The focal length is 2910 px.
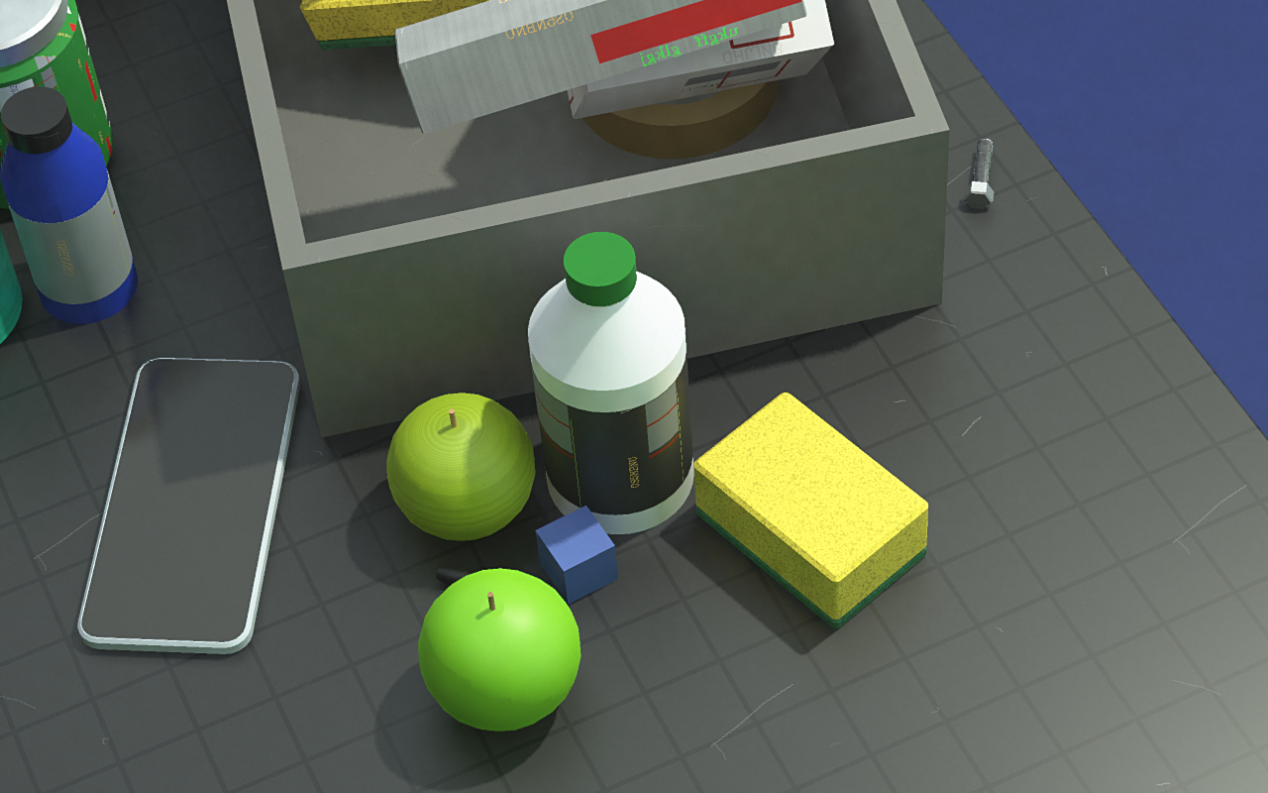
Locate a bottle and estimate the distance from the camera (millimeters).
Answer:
(64, 210), 1340 millimeters

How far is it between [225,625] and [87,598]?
6.5 centimetres

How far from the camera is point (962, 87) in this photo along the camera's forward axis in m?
1.47

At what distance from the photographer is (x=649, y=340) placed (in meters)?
1.23

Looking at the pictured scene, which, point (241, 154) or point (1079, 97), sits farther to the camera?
point (1079, 97)

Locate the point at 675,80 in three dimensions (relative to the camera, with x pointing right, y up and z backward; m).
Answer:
(0.019, 0.149, -1.374)

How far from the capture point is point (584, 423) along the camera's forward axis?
124.7 cm

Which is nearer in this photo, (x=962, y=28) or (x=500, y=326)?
(x=500, y=326)

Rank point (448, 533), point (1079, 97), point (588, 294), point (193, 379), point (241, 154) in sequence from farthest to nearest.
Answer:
point (1079, 97), point (241, 154), point (193, 379), point (448, 533), point (588, 294)

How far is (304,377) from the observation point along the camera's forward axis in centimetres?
137.5

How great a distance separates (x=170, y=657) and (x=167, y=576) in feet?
0.13

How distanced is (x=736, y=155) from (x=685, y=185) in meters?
0.03

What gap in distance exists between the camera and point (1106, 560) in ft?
4.22

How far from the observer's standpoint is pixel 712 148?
1442 millimetres

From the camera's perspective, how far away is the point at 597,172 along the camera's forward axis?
144.1 cm

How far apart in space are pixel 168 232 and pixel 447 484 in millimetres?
255

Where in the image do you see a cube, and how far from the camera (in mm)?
(577, 554), 1272 mm

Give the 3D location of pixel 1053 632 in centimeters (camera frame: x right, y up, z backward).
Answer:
(18.2, -10.3, -126.4)

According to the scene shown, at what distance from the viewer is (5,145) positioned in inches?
55.34
